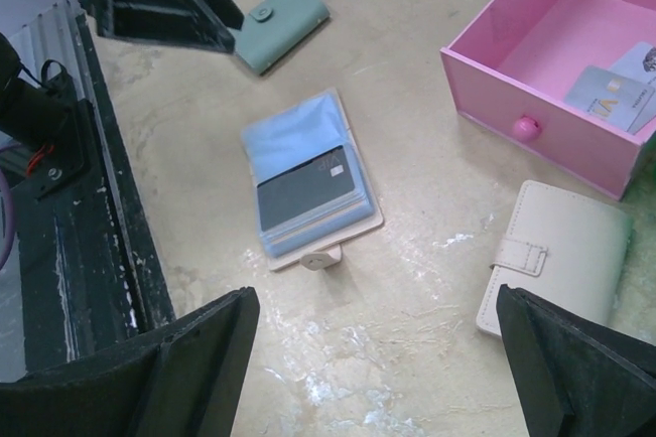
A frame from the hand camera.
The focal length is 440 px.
**A lid slides in horizontally and hides the dark grey card at (317, 180) only after hiding the thin card at (609, 95). From which side of the image does it enter: right or left?**
right

**If the gripper ignored the item closer to the image's top edge, which of the thin card at (609, 95) or the dark grey card at (317, 180) would it pick?**
the dark grey card

**Which direction should the dark grey card at (317, 180) be nudged, left or right, to bring it sideways toward the thin card at (609, 95) in the picture?**
right

